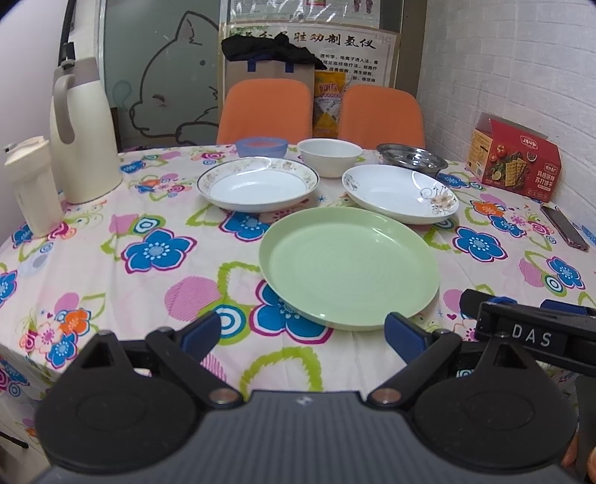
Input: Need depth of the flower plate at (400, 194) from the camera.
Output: approx. 43.3 cm
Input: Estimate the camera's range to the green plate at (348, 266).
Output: approx. 28.0 cm
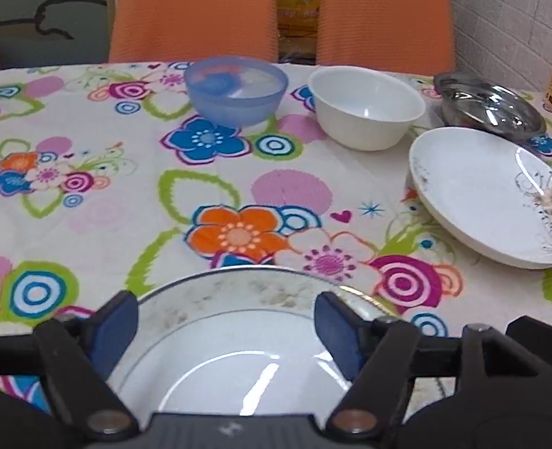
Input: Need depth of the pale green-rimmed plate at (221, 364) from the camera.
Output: approx. 21.6 cm
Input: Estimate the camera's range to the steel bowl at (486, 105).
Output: approx. 44.6 cm
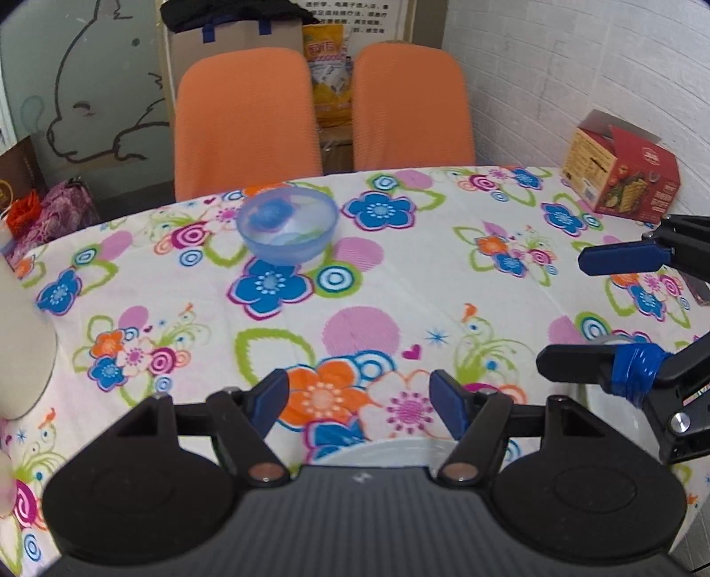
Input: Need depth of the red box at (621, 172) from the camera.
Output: approx. 38.9 cm
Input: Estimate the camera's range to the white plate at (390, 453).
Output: approx. 16.5 cm
